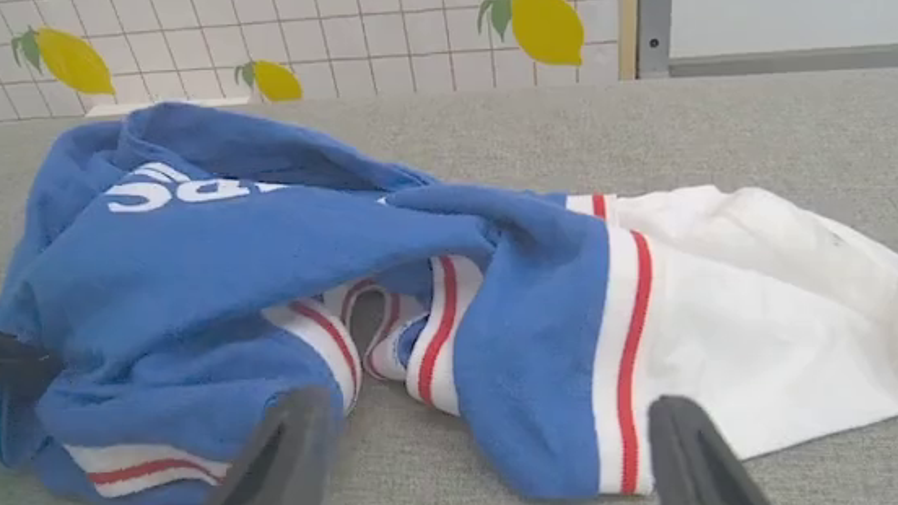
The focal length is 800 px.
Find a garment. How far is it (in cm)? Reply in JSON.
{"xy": [396, 276], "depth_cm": 25.5}
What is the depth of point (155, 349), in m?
0.229
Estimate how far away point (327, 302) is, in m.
0.248
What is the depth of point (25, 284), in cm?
23.8
